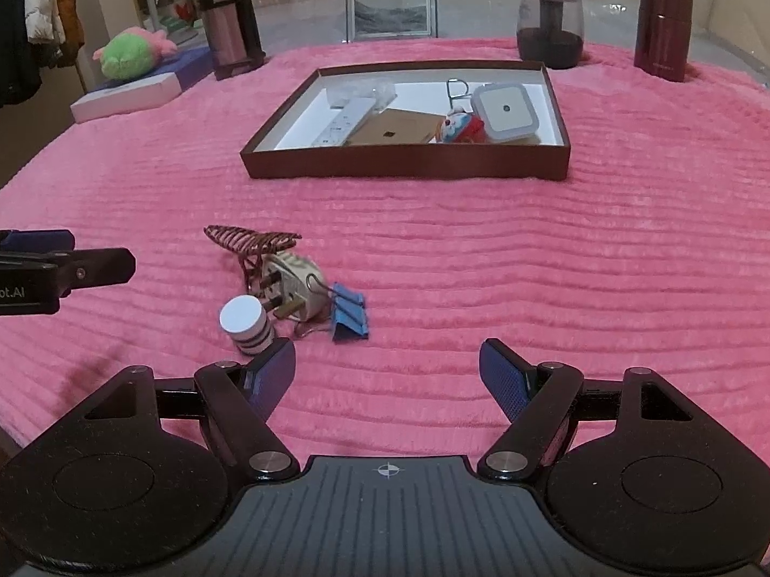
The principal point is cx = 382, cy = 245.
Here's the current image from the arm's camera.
Please provide the camera-relative position of the cream plug as an (x, y, z) triple in inches, using the convention x right, y down, z forward. [-2.6, 1.0, 10.6]
Output the position of the small white-capped jar relative to the camera: x, y, z in inches, axes x right, y down, z forward. [-3.6, 1.9, 9.6]
Locate the blue binder clip in 3D relative to the camera. Output x, y, z in inches, where the axes are x right, y down, z forward. [-1.0, 1.6, 10.3]
